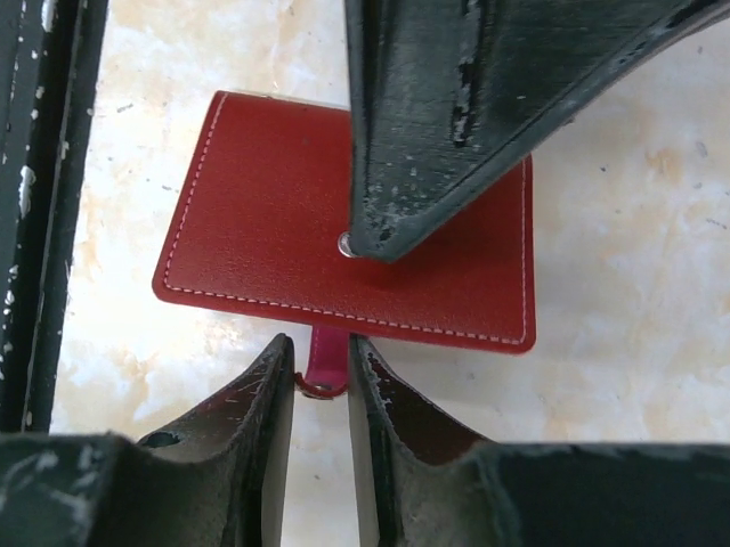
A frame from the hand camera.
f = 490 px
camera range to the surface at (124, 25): 16.9 cm
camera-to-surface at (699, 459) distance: 3.5 cm
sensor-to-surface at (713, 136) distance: 18.7 cm
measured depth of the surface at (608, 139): 18.4 cm
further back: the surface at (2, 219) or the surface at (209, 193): The surface at (2, 219)
